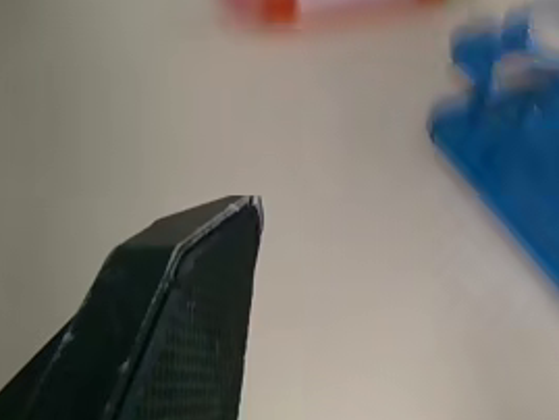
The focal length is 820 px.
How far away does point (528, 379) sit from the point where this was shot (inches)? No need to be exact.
Roughly 10 inches from the viewpoint.
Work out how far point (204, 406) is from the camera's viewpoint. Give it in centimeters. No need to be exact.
Maybe 8 centimeters.
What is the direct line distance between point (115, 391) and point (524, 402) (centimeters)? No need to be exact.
Looks like 21 centimeters.
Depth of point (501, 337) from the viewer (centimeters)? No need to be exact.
That's 26 centimeters.
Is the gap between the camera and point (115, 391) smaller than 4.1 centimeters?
No.
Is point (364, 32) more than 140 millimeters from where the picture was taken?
Yes.
